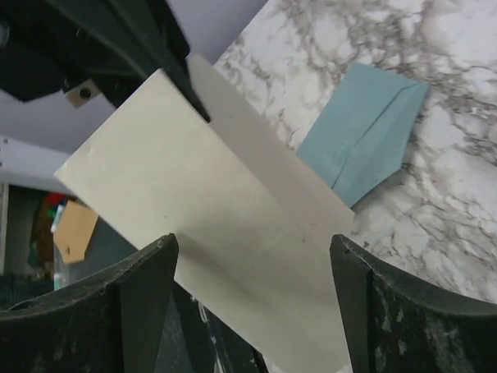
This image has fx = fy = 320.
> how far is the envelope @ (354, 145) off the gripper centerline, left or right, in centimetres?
13.1cm right
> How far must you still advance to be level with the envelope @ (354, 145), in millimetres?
~260mm
